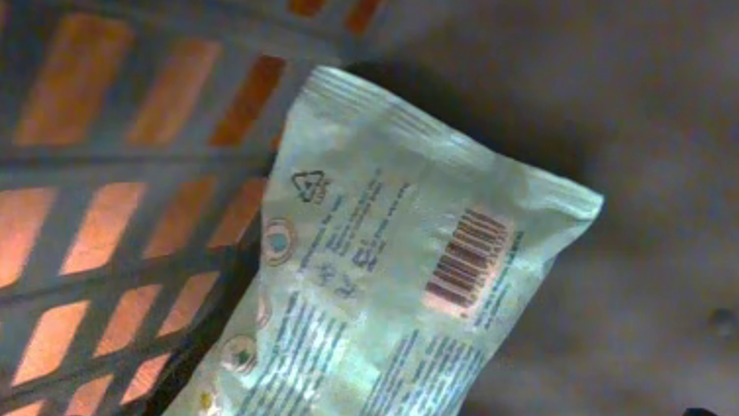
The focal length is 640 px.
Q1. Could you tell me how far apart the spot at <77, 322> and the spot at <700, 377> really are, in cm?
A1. They're about 15.8cm apart.

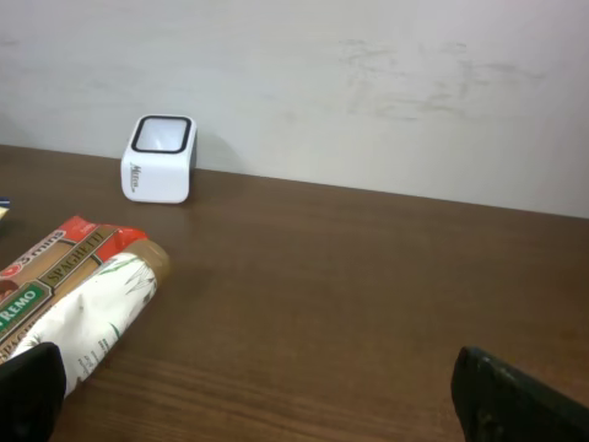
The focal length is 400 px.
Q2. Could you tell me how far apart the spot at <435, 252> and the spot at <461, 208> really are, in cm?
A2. They're about 15.5cm apart.

